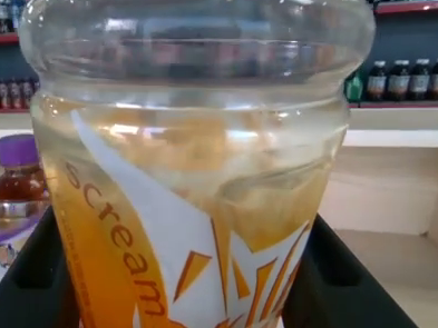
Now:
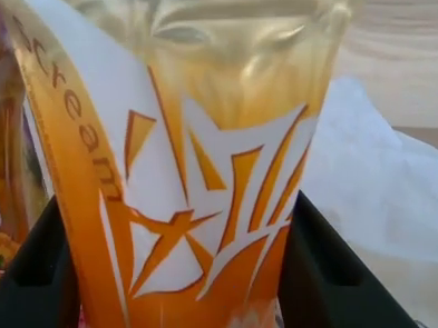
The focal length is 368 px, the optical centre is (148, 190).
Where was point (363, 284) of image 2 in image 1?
on the gripper
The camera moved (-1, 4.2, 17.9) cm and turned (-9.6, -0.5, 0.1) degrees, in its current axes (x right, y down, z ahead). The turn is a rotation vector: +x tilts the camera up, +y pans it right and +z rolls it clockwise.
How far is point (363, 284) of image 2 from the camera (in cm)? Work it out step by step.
Same point in image 1: it moves with the camera, so can't triangulate
Depth ≈ 7.8 cm
